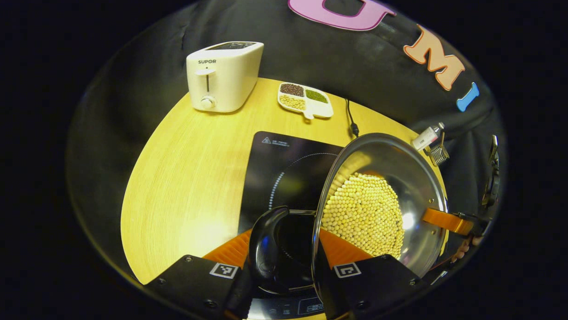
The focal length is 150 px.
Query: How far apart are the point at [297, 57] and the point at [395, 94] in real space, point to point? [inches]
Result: Around 15.4 inches.
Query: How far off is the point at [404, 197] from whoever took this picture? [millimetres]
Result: Around 196 millimetres.
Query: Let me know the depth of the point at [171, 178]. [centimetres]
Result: Around 18.4 centimetres.
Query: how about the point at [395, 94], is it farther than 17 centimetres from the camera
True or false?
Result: True.
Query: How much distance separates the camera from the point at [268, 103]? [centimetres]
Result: Around 34.4 centimetres.
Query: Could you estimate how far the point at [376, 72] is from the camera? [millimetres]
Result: Around 333 millimetres.
